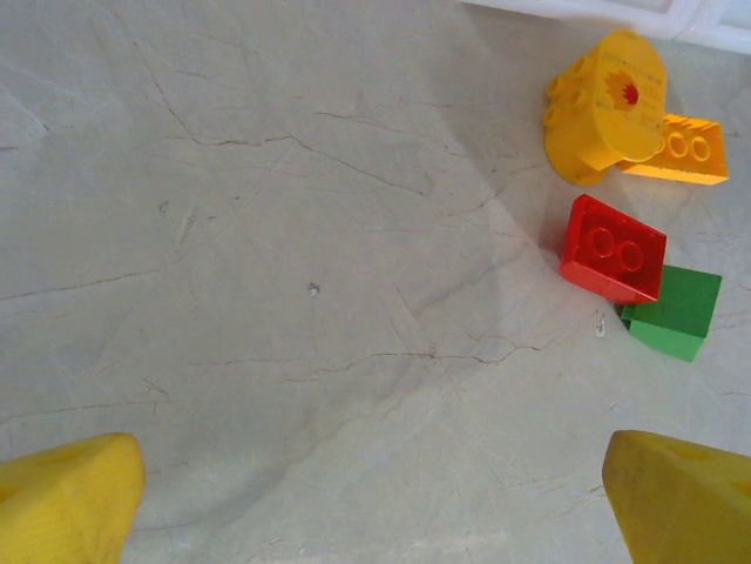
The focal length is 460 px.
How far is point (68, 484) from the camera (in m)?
0.07
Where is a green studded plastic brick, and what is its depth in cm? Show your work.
Position in the image: (671, 323)
Endpoints: (657, 350), (680, 268)
Size in pixels = √((680 − 657)² + (350 − 268)²) = 85 px
True size ≈ 4.0 cm
Distance = focal length × true size ÷ size in pixels = 460 × 4.0 ÷ 85 = 21.6 cm
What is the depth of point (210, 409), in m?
0.16
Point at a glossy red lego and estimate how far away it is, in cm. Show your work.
Position in the image: (614, 253)
Endpoints: (597, 293), (630, 217)
Size in pixels = √((630 − 597)² + (293 − 217)²) = 83 px
True size ≈ 3.5 cm
Distance = focal length × true size ÷ size in pixels = 460 × 3.5 ÷ 83 = 19.4 cm
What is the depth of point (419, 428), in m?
0.18
